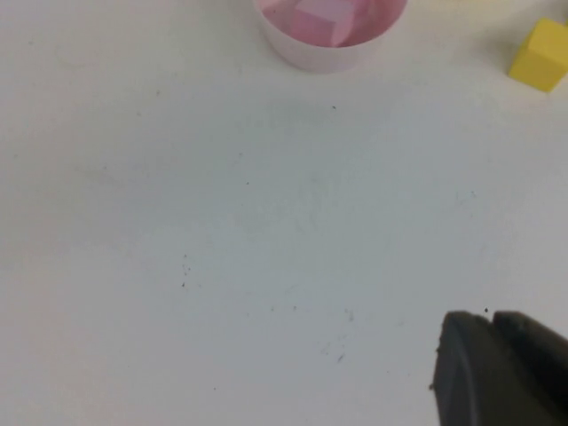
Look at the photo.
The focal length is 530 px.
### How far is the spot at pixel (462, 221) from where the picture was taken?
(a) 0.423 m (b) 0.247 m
(a)

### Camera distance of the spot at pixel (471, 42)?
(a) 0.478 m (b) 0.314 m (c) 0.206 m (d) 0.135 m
(a)

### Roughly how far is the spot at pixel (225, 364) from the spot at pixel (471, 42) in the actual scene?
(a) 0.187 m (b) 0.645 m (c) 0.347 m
(c)

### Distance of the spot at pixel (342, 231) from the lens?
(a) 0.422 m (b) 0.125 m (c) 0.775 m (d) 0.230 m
(a)

